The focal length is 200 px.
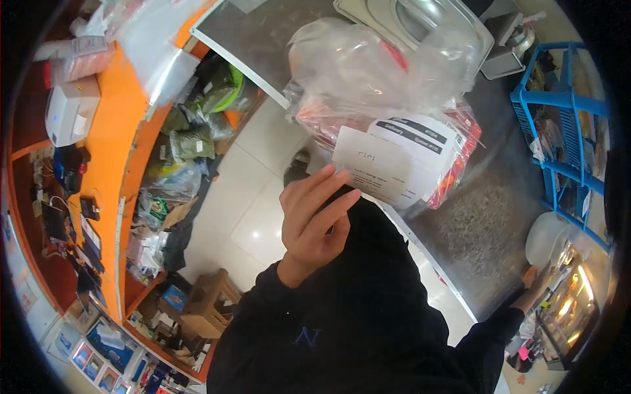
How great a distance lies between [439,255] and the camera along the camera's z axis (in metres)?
0.35

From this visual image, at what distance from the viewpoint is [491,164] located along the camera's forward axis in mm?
281

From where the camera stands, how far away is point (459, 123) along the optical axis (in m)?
0.16

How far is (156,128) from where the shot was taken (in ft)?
1.17

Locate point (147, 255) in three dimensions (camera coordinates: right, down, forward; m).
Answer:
(-1.142, 0.422, 1.030)

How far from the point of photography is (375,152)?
169mm

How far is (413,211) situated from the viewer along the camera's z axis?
0.32m

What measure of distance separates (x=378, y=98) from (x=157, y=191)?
101.5 centimetres

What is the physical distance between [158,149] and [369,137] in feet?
3.60

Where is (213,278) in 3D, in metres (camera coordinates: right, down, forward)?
(-0.781, 0.665, 1.400)

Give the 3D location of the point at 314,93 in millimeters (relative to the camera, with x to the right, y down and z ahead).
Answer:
(3, -88, 159)

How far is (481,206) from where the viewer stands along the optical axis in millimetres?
310

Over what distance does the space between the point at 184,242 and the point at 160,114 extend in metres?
1.26

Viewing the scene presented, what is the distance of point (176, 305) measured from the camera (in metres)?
1.20

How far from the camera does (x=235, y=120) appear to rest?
0.91 metres

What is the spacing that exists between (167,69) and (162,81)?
0.03m
